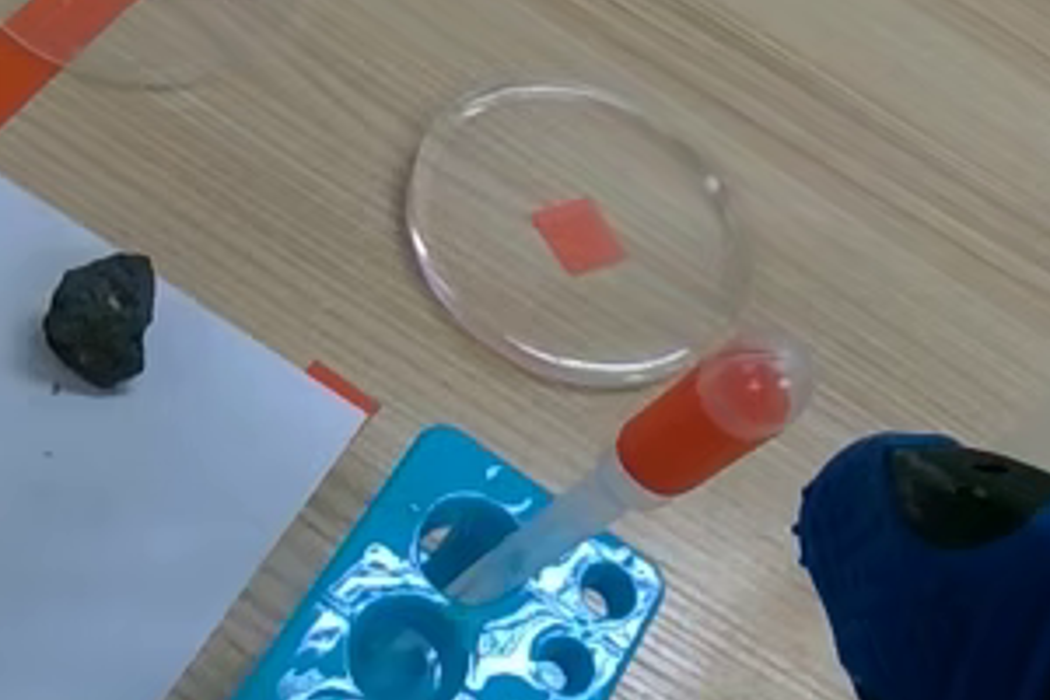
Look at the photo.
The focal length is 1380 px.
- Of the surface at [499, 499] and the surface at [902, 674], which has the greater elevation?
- It's the surface at [902, 674].
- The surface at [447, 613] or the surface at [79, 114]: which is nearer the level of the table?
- The surface at [79, 114] is lower.
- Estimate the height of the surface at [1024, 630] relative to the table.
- Its height is 0.201 metres.
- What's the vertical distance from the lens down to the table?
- The camera is at 0.275 metres.
